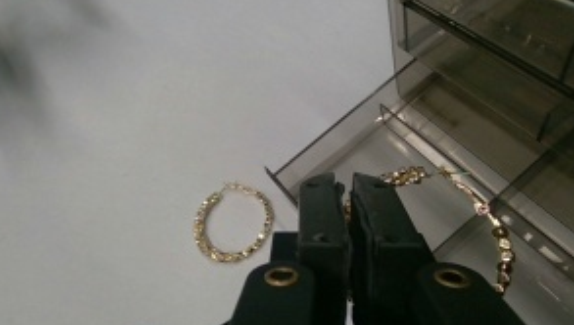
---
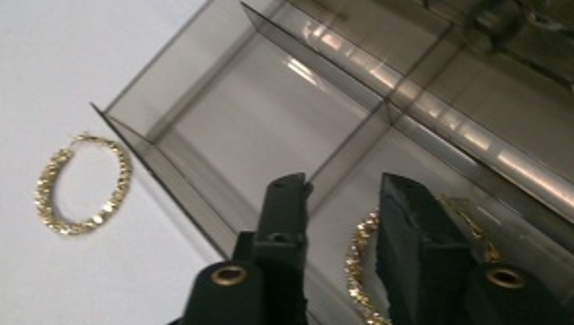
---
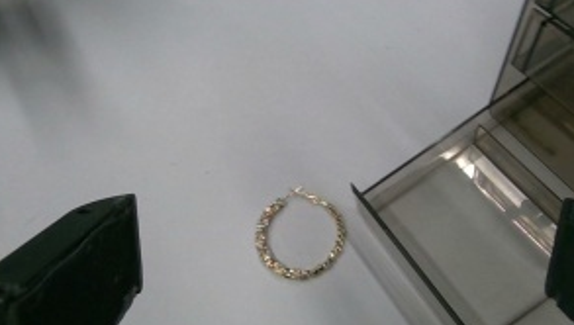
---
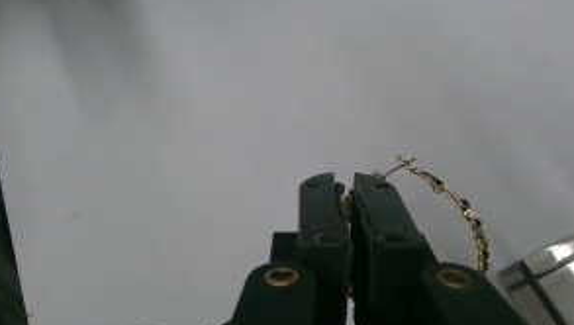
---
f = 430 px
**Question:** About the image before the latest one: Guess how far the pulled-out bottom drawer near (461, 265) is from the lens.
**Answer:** around 18.4 cm

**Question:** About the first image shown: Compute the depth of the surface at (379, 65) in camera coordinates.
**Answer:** around 25.3 cm

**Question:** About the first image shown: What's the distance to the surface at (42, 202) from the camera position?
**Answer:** around 27.8 cm

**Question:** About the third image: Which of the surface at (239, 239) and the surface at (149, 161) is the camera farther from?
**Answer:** the surface at (149, 161)

